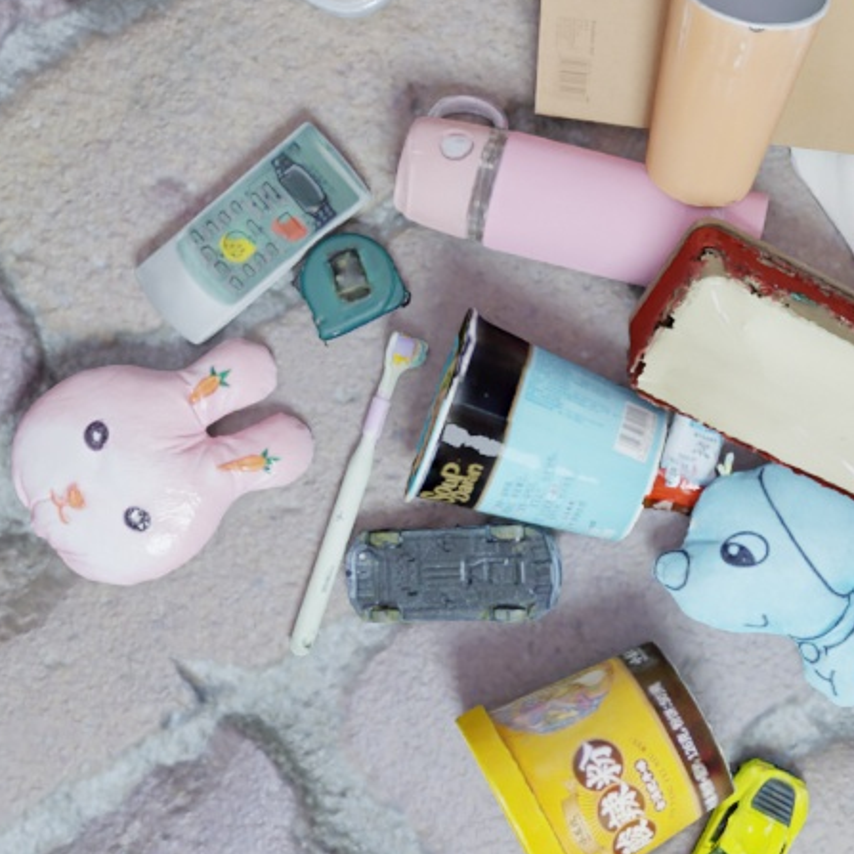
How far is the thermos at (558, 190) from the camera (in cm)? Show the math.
Opposite edges: (414, 119), (756, 237)
Physical span across the line of sight ≈ 19.8 cm
Apparent span = √((756 - 414)² + (237 - 119)²) = 362 px
Focal length ≈ 1750 px
Depth = focal length × physical span / apparent span = 1750 × 19.8 / 362 = 95.7 cm
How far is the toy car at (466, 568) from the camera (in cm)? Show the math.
Opposite edges: (346, 575), (561, 572)
Physical span across the line of sight ≈ 11.9 cm
Apparent span = √((561 - 346)² + (575 - 572)²) = 215 px
Depth = focal length × physical span / apparent span = 1750 × 11.9 / 215 = 96.9 cm
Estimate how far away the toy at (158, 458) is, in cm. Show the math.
Opposite edges: (18, 500), (278, 370)
Physical span across the line of sight ≈ 16.1 cm
Apparent span = √((278 - 18)² + (500 - 370)²) = 291 px
Depth = focal length × physical span / apparent span = 1750 × 16.1 / 291 = 96.8 cm
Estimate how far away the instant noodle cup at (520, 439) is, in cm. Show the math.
Opposite edges: (434, 403), (653, 482)
Physical span across the line of sight ≈ 12.5 cm
Apparent span = √((653 - 434)² + (482 - 403)²) = 233 px
Depth = focal length × physical span / apparent span = 1750 × 12.5 / 233 = 93.9 cm
